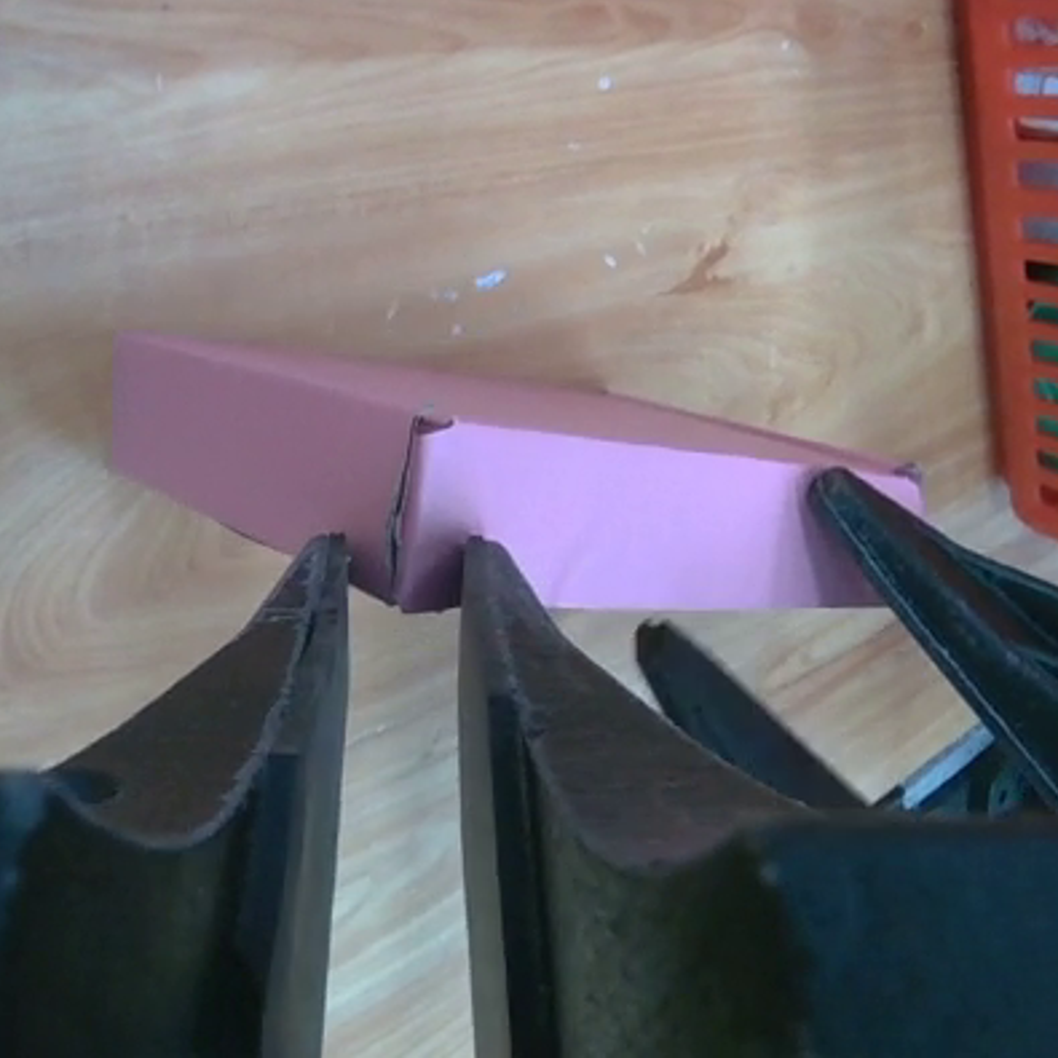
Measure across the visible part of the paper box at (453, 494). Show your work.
Actual span: about 12.7 cm
Opposite edges: (112, 448), (837, 546)
Span in pixels = sqrt((837 - 112)^2 + (546 - 448)^2) = 732 px
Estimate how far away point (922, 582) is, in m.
0.19
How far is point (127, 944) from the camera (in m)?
0.04
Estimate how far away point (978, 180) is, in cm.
37.1
